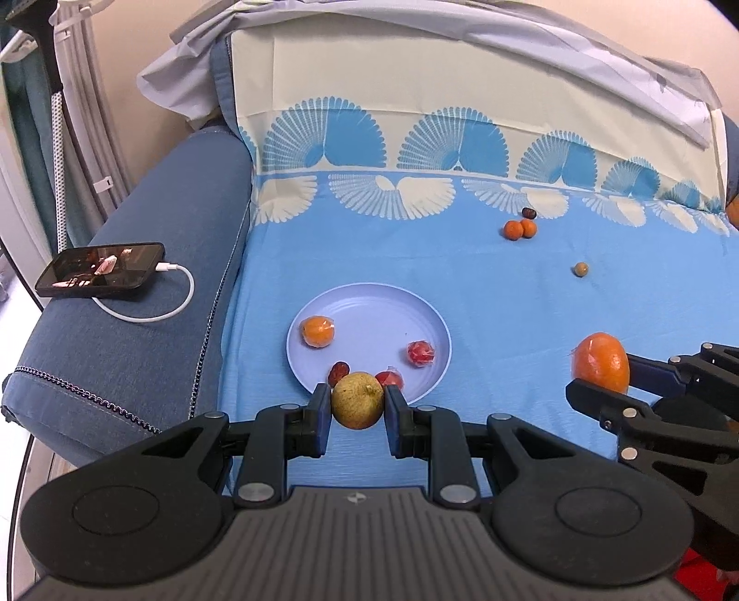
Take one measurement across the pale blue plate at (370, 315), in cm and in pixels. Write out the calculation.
Real span ≈ 20.5 cm
Opposite edges: (288, 332), (452, 349)
Apparent span = √((452 − 288)² + (349 − 332)²) = 165 px
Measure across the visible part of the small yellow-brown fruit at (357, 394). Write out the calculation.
Real span ≈ 2.4 cm
Opposite edges: (357, 371), (357, 430)
Apparent span = 430 − 371 = 59 px
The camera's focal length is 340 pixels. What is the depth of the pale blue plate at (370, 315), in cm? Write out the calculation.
Distance = focal length × real span ÷ apparent span = 340 × 20.5 ÷ 165 = 42.2 cm
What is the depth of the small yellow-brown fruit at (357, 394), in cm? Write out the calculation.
Distance = focal length × real span ÷ apparent span = 340 × 2.4 ÷ 59 = 13.8 cm
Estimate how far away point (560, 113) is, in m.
0.647
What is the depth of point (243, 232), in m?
0.593
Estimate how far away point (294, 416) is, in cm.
10.4
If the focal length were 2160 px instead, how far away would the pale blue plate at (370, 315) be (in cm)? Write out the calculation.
Distance = focal length × real span ÷ apparent span = 2160 × 20.5 ÷ 165 = 268.4 cm
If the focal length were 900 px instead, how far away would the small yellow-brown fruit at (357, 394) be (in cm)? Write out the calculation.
Distance = focal length × real span ÷ apparent span = 900 × 2.4 ÷ 59 = 36.6 cm
